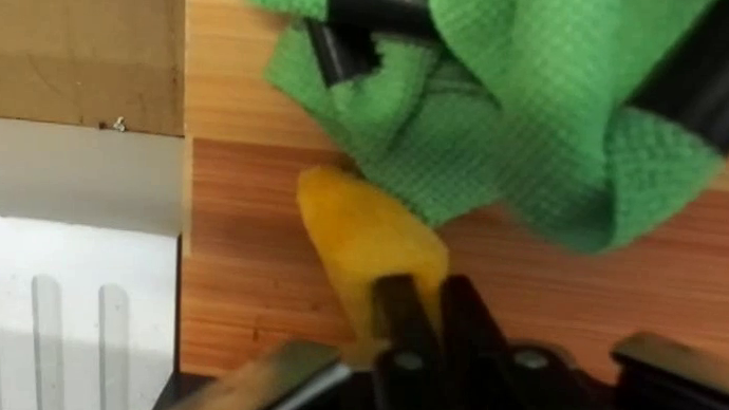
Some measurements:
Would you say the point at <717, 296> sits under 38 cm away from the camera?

yes

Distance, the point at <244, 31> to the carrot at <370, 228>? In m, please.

0.05 m

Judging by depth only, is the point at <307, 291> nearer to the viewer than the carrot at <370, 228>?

no

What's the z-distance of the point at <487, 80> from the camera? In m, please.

0.14 m

